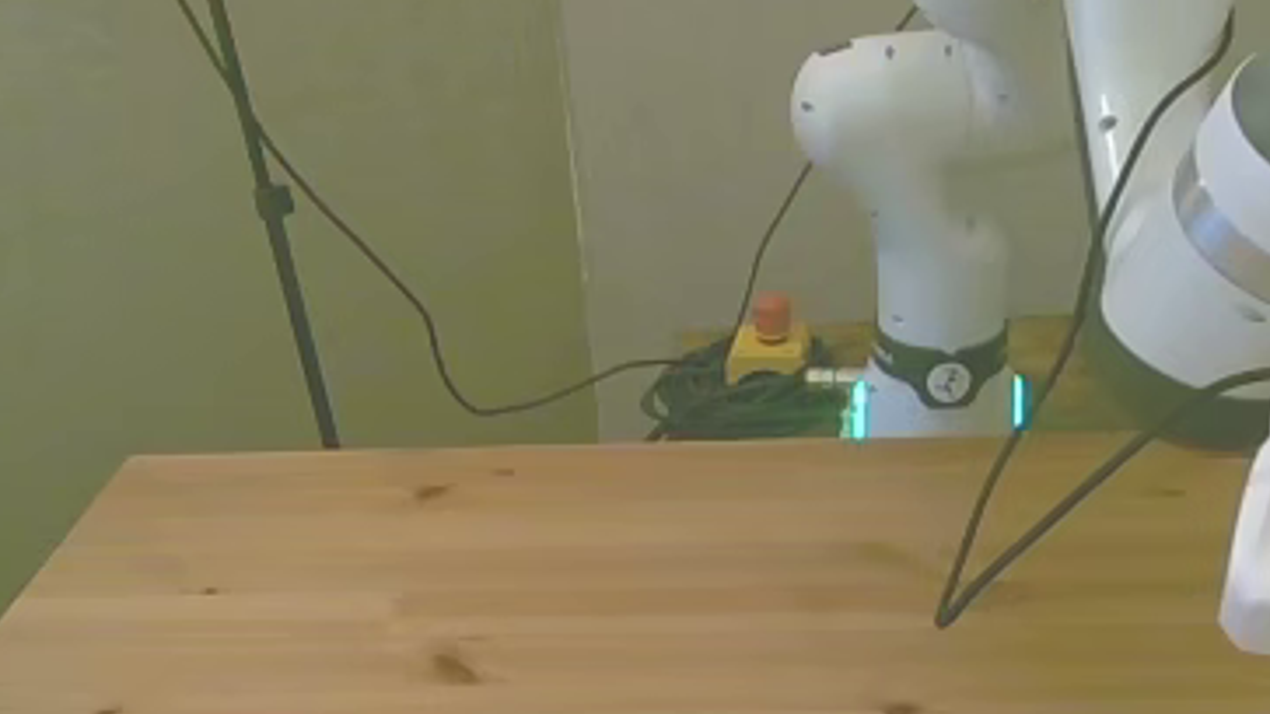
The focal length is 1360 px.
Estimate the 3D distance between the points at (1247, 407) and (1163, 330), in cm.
4.7
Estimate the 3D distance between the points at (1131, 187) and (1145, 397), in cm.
11.1
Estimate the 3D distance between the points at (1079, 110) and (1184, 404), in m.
0.171
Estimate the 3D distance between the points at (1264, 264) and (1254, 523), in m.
0.102
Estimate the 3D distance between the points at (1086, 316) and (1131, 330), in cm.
4.4
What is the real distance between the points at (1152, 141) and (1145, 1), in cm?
6.3
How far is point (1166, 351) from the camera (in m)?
0.535
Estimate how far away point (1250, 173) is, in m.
0.469
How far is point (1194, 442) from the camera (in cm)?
55.9
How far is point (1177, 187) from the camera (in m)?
0.511
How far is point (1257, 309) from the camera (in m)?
0.497
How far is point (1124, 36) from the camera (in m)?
0.620
